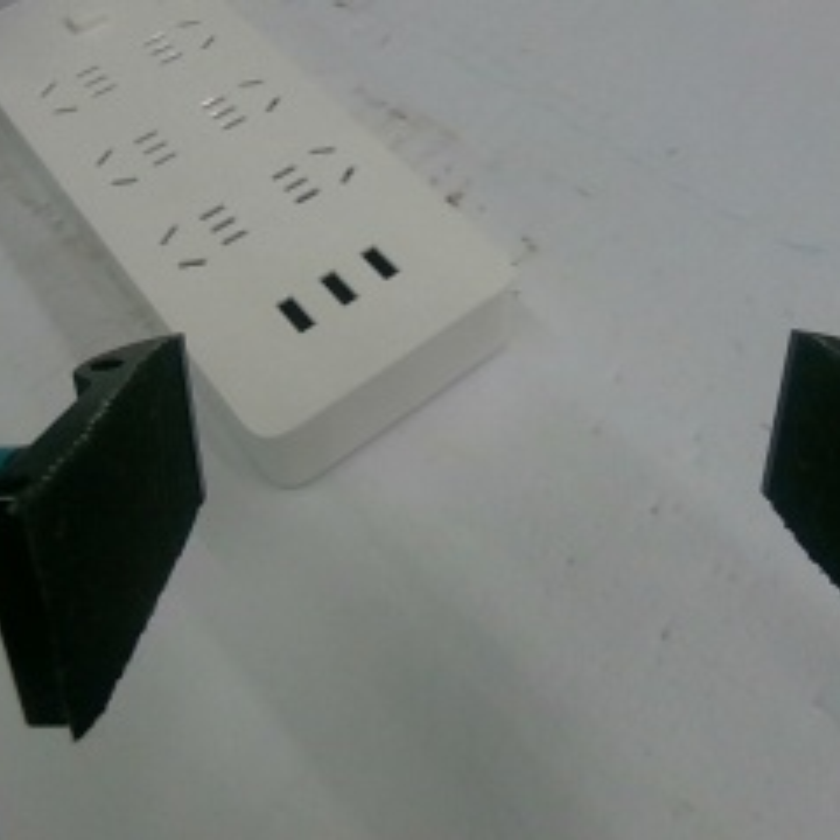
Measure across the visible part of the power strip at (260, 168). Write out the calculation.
Actual span: about 8.4 cm
Edges: (121, 265), (340, 113)
Apparent span = sqrt((340 - 121)^2 + (265 - 113)^2) = 267 px
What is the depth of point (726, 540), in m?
0.200
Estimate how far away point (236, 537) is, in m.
0.204
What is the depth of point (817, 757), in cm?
17.3
